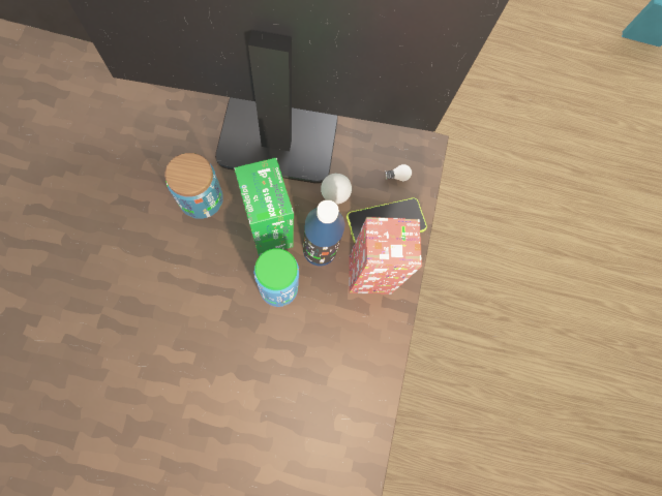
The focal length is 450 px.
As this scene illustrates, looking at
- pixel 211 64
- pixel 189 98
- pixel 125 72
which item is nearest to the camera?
pixel 211 64

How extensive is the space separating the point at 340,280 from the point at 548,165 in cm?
153.4

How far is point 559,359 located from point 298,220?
1.361m

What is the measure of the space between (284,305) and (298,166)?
0.267 meters

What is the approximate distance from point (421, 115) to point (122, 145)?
55.6 centimetres

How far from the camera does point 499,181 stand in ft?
6.257

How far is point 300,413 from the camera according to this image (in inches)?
28.91

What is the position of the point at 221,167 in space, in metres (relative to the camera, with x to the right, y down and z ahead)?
(-0.208, -0.153, 0.850)

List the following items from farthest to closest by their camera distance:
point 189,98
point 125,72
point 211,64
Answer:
point 189,98 → point 125,72 → point 211,64

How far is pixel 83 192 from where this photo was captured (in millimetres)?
813

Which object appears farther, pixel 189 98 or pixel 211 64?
pixel 189 98

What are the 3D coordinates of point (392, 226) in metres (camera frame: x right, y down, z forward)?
(0.086, -0.030, 0.628)

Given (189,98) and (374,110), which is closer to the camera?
(374,110)

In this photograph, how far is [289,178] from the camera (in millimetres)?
849

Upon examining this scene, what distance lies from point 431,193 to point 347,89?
0.920 ft

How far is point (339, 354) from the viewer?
2.517 feet

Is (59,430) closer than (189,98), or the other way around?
(59,430)

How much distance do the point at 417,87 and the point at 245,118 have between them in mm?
358

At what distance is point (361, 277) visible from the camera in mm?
684

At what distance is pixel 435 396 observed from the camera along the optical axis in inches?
64.02

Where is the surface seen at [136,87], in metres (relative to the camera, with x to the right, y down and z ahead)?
(-0.387, -0.319, 0.886)

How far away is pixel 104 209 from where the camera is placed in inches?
31.80

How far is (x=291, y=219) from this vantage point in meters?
0.676
